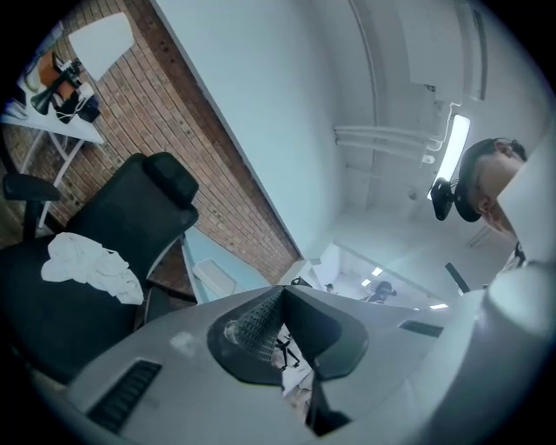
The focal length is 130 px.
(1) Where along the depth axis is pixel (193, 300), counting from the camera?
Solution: roughly 1.216 metres
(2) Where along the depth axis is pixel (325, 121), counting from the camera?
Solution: roughly 1.358 metres
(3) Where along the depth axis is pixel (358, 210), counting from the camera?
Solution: roughly 2.785 metres
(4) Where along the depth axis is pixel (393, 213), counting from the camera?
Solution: roughly 2.343 metres
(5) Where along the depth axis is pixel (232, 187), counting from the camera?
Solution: roughly 1.122 metres
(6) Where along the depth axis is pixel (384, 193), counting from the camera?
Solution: roughly 2.207 metres
